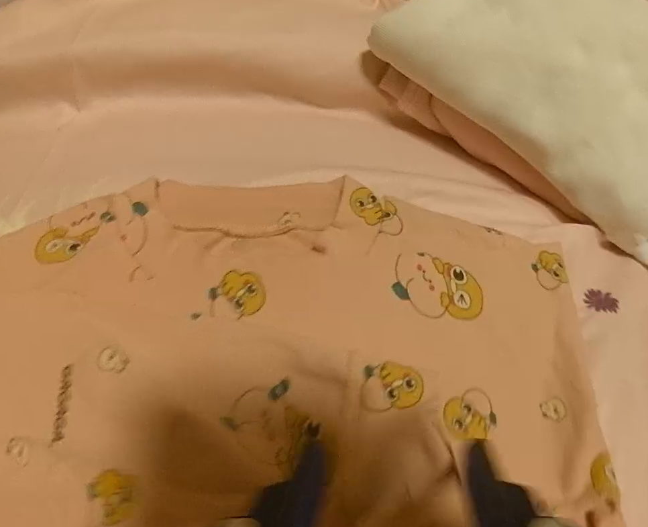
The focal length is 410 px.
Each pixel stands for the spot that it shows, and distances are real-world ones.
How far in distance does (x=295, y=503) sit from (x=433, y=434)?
0.345 feet

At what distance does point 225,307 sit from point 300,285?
4.0 cm

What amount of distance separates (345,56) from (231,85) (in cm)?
8.6

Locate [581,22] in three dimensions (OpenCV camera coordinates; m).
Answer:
(0.179, -0.199, 0.234)

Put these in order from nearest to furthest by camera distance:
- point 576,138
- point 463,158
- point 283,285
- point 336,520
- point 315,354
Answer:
point 336,520 → point 315,354 → point 283,285 → point 576,138 → point 463,158

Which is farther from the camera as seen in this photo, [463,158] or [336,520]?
[463,158]

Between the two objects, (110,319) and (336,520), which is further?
(110,319)

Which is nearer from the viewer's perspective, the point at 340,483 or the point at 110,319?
the point at 340,483

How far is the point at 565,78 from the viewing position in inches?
9.32

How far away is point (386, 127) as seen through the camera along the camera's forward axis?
31.4cm

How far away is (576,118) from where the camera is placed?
0.240 m

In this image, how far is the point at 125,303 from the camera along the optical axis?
0.194 m

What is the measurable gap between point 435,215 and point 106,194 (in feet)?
0.695

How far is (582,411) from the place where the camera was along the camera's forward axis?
7.11 inches

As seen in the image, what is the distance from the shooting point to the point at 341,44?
29.1cm

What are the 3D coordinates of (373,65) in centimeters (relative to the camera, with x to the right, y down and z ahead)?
(3.1, -15.2, 29.0)

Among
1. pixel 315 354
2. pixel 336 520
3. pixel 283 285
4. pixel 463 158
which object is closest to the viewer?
pixel 336 520

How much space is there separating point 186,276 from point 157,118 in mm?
158

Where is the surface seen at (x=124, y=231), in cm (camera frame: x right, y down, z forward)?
(-11.6, -2.3, 22.2)

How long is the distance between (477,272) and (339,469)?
0.140 m

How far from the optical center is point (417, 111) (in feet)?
0.976

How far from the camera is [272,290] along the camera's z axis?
0.681 ft

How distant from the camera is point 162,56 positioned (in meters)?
0.275
